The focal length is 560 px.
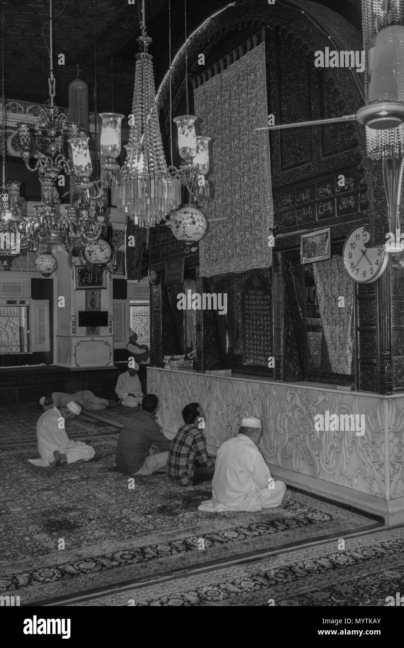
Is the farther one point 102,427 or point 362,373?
point 102,427

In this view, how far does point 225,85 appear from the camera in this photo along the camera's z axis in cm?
566

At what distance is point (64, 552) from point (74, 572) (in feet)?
1.03

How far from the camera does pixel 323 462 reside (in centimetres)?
440

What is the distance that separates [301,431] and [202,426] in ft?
2.69

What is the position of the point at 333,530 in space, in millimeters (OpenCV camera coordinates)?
(849, 1334, 3629)

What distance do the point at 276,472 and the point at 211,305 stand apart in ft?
6.82

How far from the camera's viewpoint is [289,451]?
15.7 ft

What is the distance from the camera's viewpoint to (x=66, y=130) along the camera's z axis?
5.09 m

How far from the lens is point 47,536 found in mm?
3613

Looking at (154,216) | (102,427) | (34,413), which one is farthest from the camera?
(34,413)

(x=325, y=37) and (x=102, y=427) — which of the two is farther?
(x=102, y=427)

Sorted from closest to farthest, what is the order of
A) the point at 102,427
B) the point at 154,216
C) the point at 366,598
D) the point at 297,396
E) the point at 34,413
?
1. the point at 366,598
2. the point at 154,216
3. the point at 297,396
4. the point at 102,427
5. the point at 34,413

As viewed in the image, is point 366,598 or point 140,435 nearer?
point 366,598

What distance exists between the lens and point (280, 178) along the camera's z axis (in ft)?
16.5

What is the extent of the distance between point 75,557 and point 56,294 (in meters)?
8.39

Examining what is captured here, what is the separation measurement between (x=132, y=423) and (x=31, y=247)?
2792mm

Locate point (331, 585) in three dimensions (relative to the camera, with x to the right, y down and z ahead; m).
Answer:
(0.65, 1.31, 2.81)

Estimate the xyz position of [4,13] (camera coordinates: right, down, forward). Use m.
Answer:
(-2.16, -3.41, 6.16)

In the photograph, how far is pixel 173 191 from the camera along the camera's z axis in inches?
142

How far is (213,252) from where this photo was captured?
5879 mm

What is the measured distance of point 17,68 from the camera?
7695 mm

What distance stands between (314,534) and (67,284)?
8.10 metres
